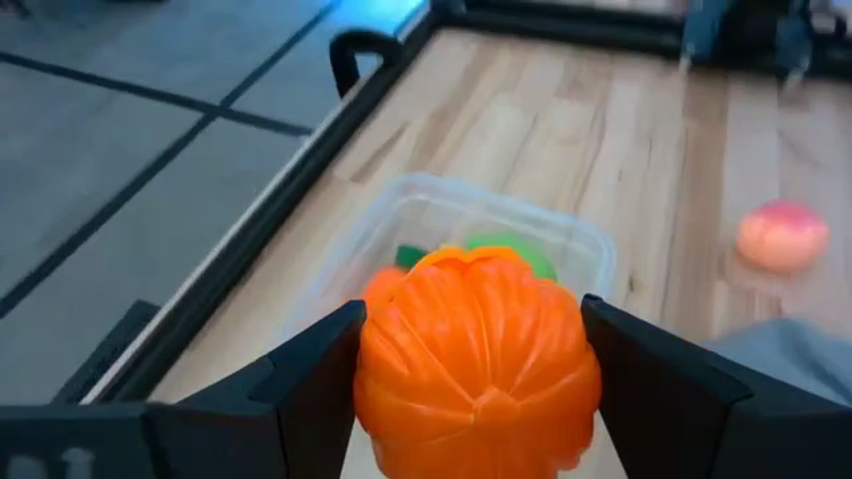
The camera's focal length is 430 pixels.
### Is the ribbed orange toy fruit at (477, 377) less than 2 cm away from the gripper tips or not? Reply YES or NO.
NO.

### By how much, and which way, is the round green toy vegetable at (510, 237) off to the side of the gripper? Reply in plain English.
Close to 4.5 cm right.

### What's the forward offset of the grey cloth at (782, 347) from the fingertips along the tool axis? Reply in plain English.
About 12.7 cm, forward only.

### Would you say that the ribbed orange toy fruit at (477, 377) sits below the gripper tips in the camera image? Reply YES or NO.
YES.

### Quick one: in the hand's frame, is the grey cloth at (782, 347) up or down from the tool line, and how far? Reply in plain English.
Move the gripper 9.3 cm down.

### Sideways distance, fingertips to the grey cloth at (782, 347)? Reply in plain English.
Roughly 20.4 cm right.

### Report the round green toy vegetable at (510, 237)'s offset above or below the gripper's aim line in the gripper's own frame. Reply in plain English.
It's 4.4 cm down in the gripper's frame.

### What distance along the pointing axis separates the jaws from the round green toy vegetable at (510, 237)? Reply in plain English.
19.0 cm or so.

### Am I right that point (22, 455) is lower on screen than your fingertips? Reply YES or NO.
YES.

